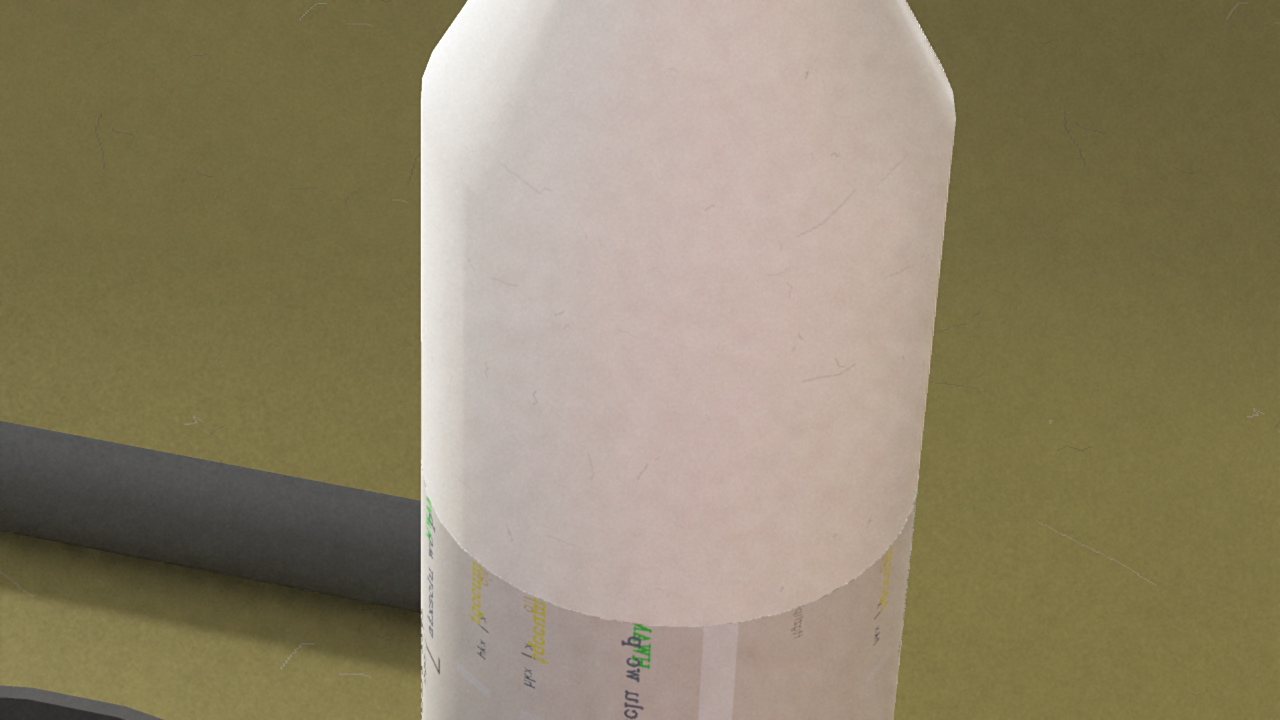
The point at (490,469) is at a depth of 64.4 cm.
The distance between the camera and the point at (94,510) comes out to 87.5 cm.
Between the point at (412,545) and the point at (946,227), the one that comes first in depth is the point at (412,545).
